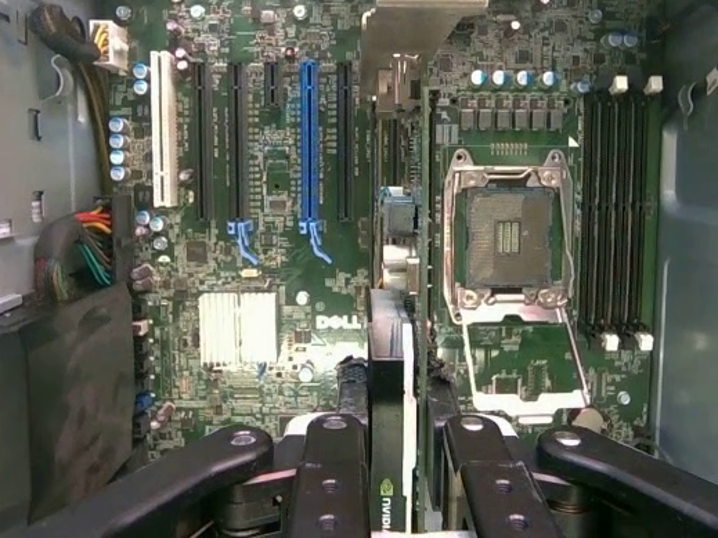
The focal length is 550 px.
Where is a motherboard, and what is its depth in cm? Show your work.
Position in the image: (263, 168)
Opposite edges: (139, 210), (656, 195)
Apparent size = √((656 - 139)² + (210 - 195)²) = 517 px
Physical size ≈ 30.3 cm
Distance from the camera = focal length × physical size / apparent size = 550 × 30.3 / 517 = 32.2 cm
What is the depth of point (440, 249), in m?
0.320
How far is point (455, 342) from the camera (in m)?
0.324
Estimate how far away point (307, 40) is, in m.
0.311
